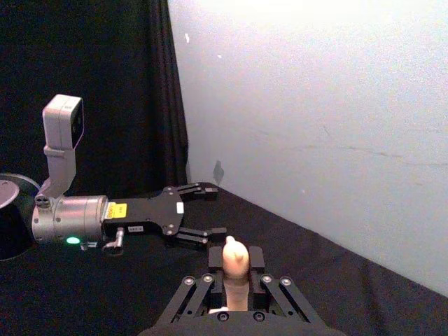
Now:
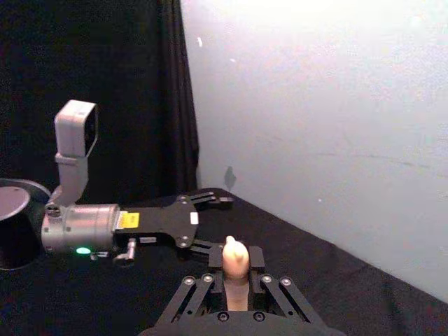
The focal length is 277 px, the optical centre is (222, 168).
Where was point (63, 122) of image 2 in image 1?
[50, 115]
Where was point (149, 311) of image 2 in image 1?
[138, 298]
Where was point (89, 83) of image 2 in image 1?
[77, 79]
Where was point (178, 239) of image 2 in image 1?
[165, 227]
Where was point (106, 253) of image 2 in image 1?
[95, 243]
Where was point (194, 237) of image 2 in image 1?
[179, 225]
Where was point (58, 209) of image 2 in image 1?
[47, 200]
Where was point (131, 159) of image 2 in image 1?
[121, 155]
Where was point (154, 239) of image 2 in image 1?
[141, 228]
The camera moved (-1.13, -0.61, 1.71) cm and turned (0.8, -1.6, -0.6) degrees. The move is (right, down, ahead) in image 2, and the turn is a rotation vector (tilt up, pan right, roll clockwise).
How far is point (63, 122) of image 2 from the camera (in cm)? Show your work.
Match in image 1: (50, 115)
Lens distortion: small
Without the rotation = (50, 115) rotated by (-0.8, 1.6, 0.6) degrees = (61, 118)
Disparity in y = 118 - 122 = -4 px, too small to triangulate
Depth by eye ≈ 23.1 cm
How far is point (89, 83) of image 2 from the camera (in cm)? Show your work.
Match in image 1: (77, 79)
Lens distortion: small
Without the rotation = (77, 79) rotated by (-0.8, 1.6, 0.6) degrees = (88, 83)
Disparity in x = 88 - 89 = -1 px, too small to triangulate
Depth by eye ≈ 81.9 cm
